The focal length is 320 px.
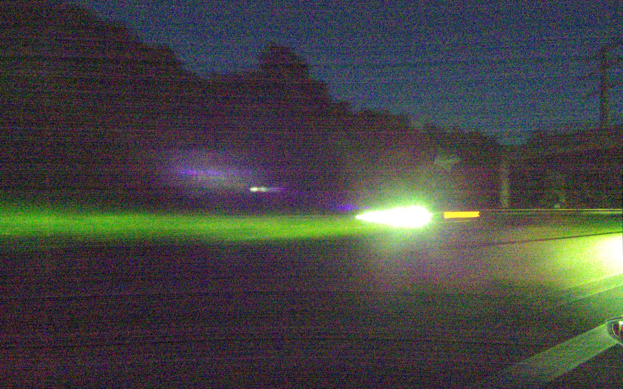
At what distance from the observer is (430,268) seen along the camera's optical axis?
3.97 m

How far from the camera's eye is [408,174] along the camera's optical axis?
35060 millimetres

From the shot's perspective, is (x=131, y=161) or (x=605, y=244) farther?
(x=131, y=161)

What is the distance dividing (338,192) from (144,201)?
16966 mm

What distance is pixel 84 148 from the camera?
74.8ft

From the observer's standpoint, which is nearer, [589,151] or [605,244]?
[605,244]

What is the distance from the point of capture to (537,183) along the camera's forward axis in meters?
51.8

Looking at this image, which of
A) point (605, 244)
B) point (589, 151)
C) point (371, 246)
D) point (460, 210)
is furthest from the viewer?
point (589, 151)

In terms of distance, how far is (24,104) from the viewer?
70.6 feet

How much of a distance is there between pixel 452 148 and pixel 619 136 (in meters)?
18.1

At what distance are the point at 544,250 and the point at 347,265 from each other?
4.21m

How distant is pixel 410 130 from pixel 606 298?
42862 mm

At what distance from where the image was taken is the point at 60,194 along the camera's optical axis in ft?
67.2

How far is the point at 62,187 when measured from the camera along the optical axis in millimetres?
19827

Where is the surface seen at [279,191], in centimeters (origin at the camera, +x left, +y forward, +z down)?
(284, 2644, -46)

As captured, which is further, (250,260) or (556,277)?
(556,277)

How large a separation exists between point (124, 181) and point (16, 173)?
6.61 meters

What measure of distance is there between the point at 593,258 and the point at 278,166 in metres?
22.6

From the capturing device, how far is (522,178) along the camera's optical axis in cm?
4977

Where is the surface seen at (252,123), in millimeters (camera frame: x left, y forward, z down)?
(5322, 27891, -6112)

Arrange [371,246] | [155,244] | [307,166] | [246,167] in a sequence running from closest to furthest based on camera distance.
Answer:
[155,244]
[371,246]
[246,167]
[307,166]

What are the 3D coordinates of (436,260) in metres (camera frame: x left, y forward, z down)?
(-1.57, 4.08, 0.78)

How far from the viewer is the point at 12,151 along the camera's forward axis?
65.4 feet
